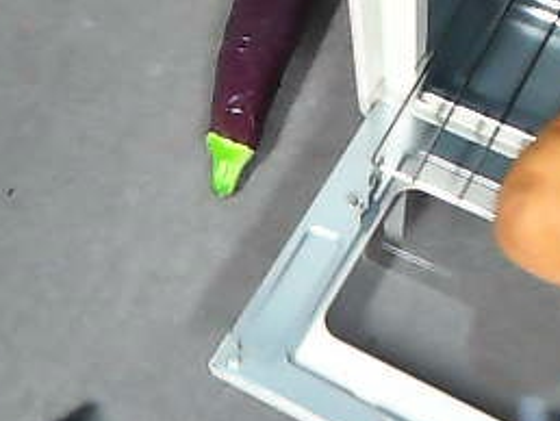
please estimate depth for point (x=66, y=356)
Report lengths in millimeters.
about 495 millimeters
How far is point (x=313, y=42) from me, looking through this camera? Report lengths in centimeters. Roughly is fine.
about 55 centimeters
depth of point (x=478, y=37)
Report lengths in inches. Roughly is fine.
about 20 inches
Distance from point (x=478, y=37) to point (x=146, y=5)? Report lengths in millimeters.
about 196 millimeters
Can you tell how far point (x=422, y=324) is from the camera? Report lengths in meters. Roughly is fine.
about 0.49 meters
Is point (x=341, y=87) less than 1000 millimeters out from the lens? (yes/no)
yes
